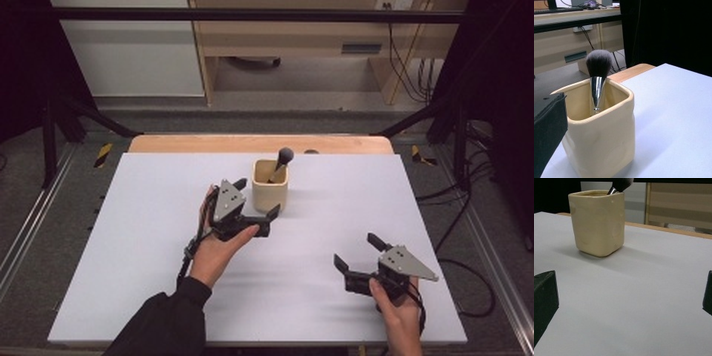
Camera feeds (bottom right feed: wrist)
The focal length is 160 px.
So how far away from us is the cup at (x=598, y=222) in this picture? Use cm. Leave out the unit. 26.6
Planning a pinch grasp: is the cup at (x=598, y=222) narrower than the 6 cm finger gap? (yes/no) no
